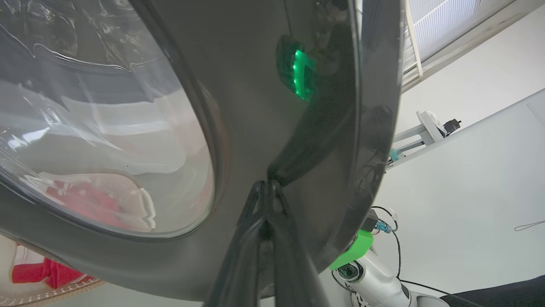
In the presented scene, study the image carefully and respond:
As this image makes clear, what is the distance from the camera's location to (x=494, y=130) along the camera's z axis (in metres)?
1.113

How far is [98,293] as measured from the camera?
0.425m

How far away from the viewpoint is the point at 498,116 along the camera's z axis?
1.086 metres

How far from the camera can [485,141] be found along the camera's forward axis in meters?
1.140
